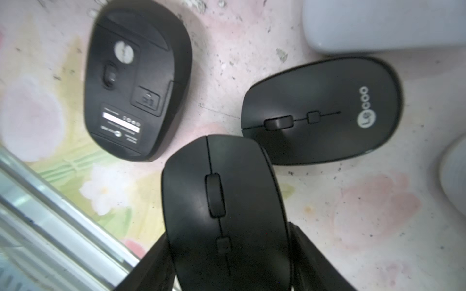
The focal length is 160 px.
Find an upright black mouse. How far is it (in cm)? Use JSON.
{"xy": [221, 196], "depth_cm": 7.1}
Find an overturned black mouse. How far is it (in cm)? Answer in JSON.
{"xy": [136, 83], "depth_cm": 9.7}
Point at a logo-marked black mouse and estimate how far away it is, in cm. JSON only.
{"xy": [323, 111], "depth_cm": 9.1}
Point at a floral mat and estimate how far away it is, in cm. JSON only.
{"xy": [353, 214], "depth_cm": 12.9}
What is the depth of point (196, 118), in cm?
12.8
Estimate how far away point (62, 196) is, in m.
0.148
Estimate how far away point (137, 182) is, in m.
0.140
